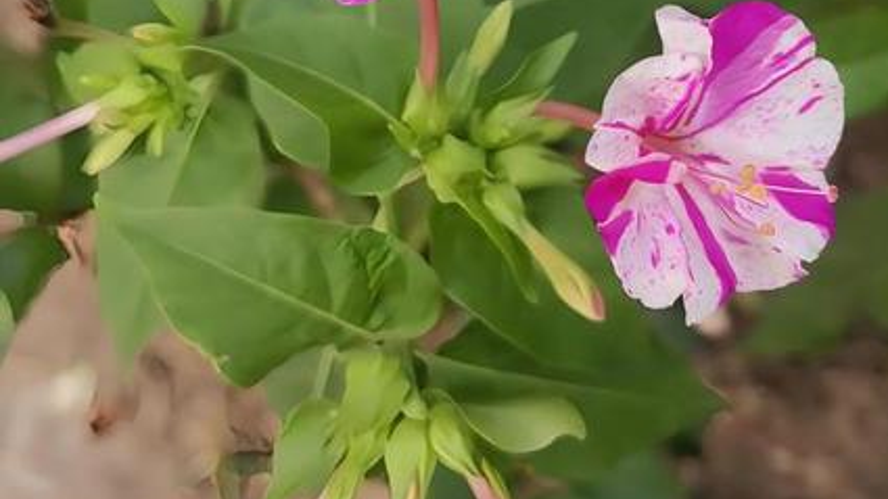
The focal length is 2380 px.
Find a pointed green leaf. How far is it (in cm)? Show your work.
Pixel: (274, 280)
Opposite edges: (103, 214), (437, 305)
Span in the image = sqrt((437 - 103)^2 + (305 - 214)^2) = 346 px
Real span ≈ 3.5 cm
Depth = focal length * real span / span in the image = 2380 * 3.5 / 346 = 24.1 cm
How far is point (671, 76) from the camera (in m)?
0.226
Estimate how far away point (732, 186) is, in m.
0.237
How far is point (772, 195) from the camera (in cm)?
23.6
